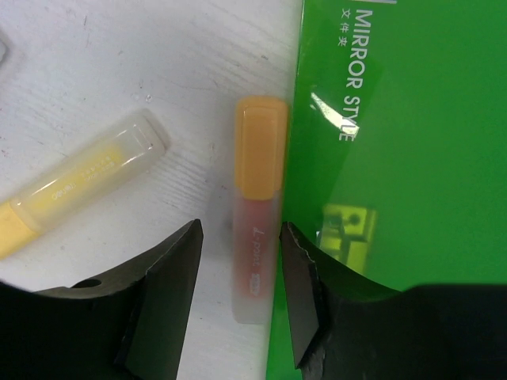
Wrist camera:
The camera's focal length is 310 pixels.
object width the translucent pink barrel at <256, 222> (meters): 0.021
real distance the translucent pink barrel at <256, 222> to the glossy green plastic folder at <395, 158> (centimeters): 7.2
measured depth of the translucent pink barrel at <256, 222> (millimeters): 147
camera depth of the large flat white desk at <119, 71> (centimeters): 14.3
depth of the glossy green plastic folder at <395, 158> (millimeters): 144
